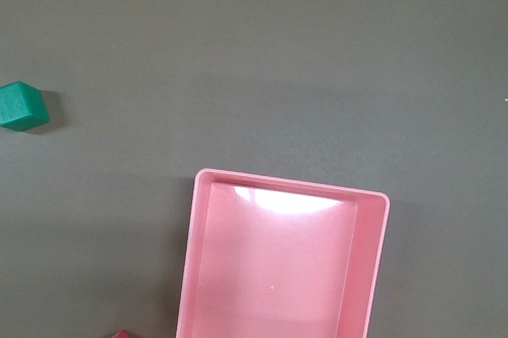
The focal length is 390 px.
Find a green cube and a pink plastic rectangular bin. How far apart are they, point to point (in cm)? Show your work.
Green cube: at (18, 103), depth ~ 52.2 cm
Pink plastic rectangular bin: at (283, 252), depth ~ 58.1 cm
Difference across the image ~ 41.6 cm
Depth difference = 58.1 - 52.2 = 5.9 cm
Straight-line distance = sqrt(difference across the image**2 + depth difference**2) = sqrt(41.6**2 + 5.9**2) = 42.0 cm
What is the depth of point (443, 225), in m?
0.576
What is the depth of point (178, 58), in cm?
55.9
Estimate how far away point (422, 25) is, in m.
0.549
